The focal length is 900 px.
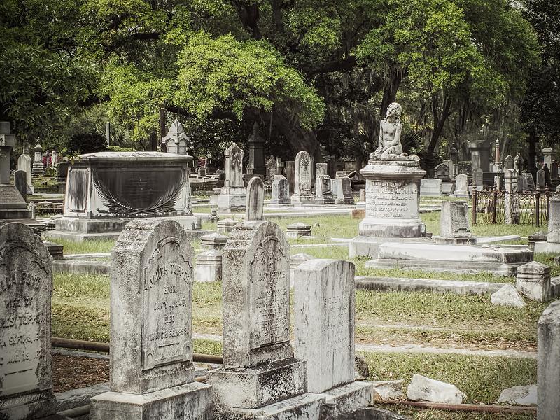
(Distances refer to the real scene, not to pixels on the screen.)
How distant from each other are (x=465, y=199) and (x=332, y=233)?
15715 mm

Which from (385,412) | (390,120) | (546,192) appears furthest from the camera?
(546,192)

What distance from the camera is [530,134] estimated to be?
2162 inches

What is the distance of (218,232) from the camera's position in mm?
21139

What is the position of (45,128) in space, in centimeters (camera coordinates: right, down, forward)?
(-259, -90, 999)

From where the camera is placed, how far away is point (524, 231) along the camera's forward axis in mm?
23504

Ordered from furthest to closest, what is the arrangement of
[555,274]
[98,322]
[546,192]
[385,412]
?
[546,192], [555,274], [98,322], [385,412]

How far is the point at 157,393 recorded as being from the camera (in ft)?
21.5

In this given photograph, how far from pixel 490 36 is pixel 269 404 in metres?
36.2

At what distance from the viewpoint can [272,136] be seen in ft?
151

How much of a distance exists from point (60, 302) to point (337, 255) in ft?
21.1

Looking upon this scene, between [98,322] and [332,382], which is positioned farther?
[98,322]

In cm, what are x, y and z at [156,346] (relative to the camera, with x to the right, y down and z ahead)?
(-91, 101, 664)

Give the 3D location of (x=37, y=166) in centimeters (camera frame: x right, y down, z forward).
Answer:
(-1472, -261, 5473)

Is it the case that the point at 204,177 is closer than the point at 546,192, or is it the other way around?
the point at 546,192

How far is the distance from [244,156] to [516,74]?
571 inches

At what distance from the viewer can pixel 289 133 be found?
4200 cm

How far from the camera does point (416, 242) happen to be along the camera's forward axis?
1740cm

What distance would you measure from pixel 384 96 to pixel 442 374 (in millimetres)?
35587

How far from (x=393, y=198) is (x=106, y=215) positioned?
22.0 ft

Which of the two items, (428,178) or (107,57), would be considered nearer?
(107,57)

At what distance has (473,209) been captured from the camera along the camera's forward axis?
25590 millimetres

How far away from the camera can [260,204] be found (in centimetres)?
2050
